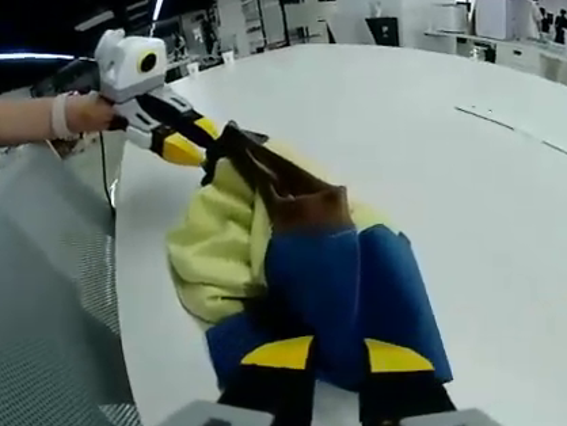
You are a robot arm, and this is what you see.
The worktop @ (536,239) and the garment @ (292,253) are 212 mm apart.
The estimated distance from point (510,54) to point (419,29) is 1098 mm.
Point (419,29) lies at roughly 2205 mm from the camera.
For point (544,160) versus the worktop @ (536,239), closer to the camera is the worktop @ (536,239).
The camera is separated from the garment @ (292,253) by 136 mm.
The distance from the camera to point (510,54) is 1402 mm.
